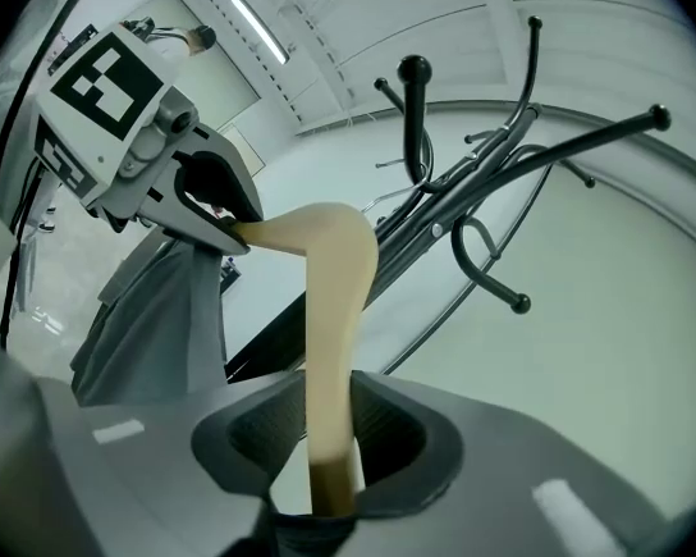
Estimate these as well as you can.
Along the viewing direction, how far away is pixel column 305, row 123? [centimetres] 326
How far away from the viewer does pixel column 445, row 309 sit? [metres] 0.58
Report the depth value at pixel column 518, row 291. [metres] 0.51
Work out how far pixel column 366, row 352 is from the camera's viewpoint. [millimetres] 595
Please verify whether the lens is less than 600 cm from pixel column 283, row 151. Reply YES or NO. YES
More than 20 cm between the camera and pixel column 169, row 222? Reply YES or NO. NO
